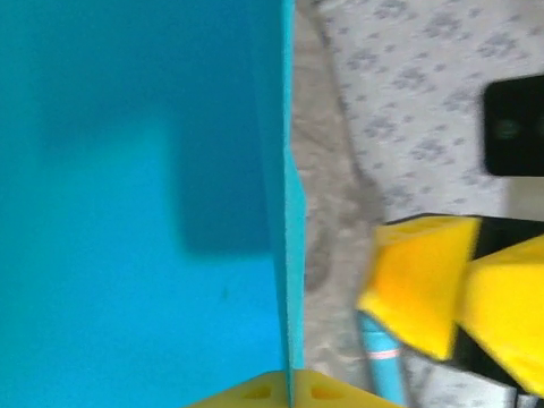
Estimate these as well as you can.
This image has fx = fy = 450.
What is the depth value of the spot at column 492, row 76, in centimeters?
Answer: 63.0 cm.
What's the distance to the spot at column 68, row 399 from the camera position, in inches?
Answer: Approximately 6.9 in.
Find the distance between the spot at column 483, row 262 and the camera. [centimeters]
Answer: Depth: 11.9 cm.
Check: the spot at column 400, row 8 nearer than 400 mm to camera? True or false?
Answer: false
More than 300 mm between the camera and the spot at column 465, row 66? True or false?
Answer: true
